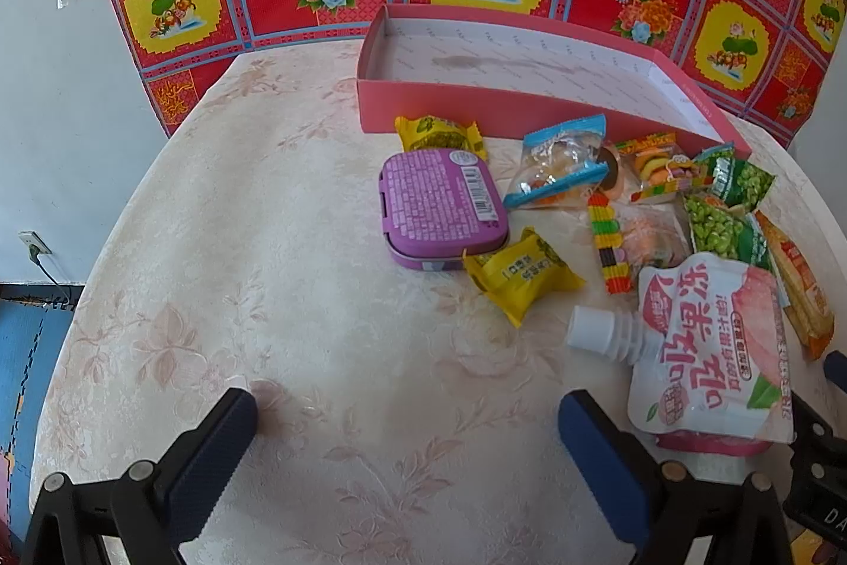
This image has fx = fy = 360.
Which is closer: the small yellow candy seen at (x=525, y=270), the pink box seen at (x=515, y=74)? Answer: the small yellow candy
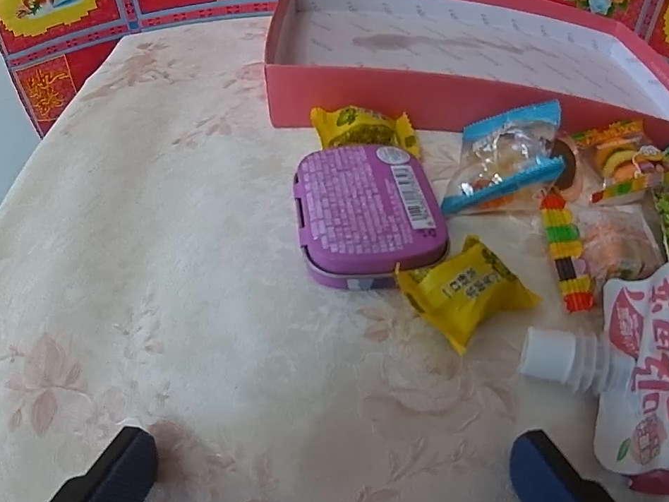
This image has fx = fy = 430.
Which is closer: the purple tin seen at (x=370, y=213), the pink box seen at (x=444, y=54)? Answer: the purple tin
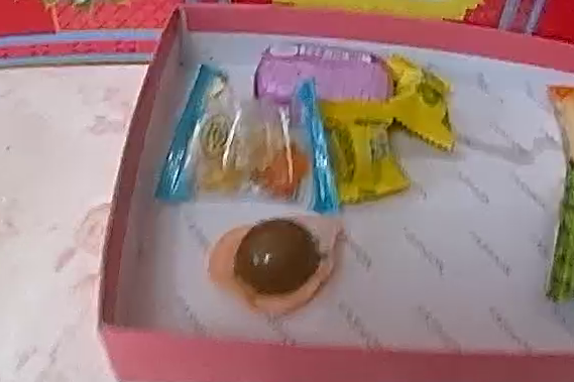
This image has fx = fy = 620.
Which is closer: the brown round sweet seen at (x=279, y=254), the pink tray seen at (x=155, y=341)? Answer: the pink tray
